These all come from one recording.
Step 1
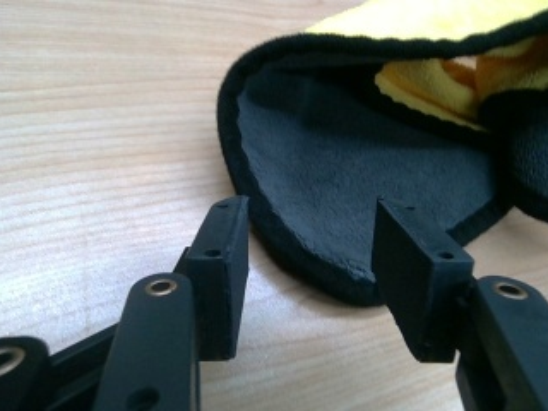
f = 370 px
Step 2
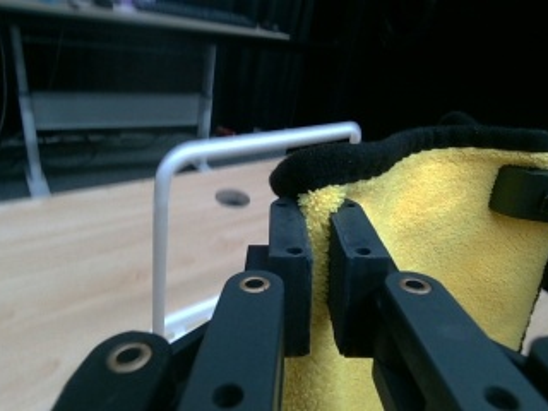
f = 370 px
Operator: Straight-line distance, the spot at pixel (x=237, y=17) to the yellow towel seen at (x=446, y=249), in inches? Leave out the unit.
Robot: 57.4
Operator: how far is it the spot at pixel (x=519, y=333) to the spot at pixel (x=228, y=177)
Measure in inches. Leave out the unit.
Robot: 17.8
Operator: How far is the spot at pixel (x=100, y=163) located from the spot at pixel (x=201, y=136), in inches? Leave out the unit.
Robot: 19.9
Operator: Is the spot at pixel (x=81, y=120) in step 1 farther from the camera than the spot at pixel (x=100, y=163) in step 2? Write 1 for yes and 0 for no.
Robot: 0
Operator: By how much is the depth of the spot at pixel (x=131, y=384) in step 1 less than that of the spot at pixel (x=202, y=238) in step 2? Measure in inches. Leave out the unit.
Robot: 15.2
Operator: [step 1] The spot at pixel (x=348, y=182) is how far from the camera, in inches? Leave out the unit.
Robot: 7.2
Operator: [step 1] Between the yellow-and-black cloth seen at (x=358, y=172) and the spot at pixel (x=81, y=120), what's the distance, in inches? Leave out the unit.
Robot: 5.2
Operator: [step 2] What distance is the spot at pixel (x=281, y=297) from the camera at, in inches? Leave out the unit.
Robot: 2.7
